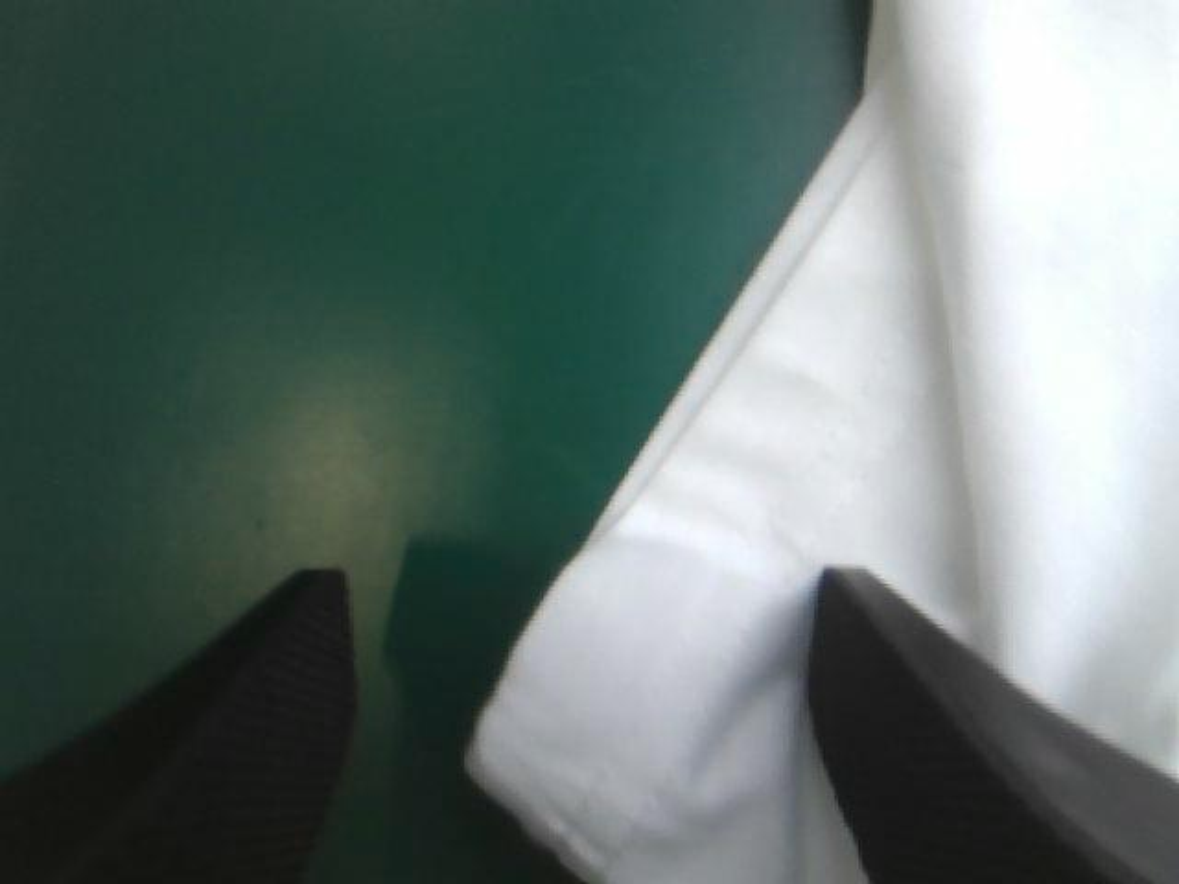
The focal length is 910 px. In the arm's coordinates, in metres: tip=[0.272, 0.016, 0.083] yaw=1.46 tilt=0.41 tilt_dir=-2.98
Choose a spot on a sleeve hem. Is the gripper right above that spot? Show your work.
Sleeve hem: at (608, 739)
Going straight down, the gripper lands at: (599, 623)
Gap right in the image ≈ 0.001 m
Gap up in the image ≈ -0.015 m
Image right, in the arm's axes = (cos(yaw), sin(yaw)) = (cos(1.46), sin(1.46)) = (0.111, 0.994)
Image up, in the arm's axes = (-sin(yaw), cos(yaw)) = (-0.994, 0.111)
Move = gap right × image right + gap up × image up = 0.001 × (0.111, 0.994) + (-0.015) × (-0.994, 0.111) = (0.015, -0.001) m
Goal = tip + move = (0.272, 0.016) + (0.015, -0.001) = (0.287, 0.015) m
Length of the move = √(0.015² + (-0.001)²) = 0.015 m
Lined up (within 0.02 m)? 0.015 < 0.02, so yes
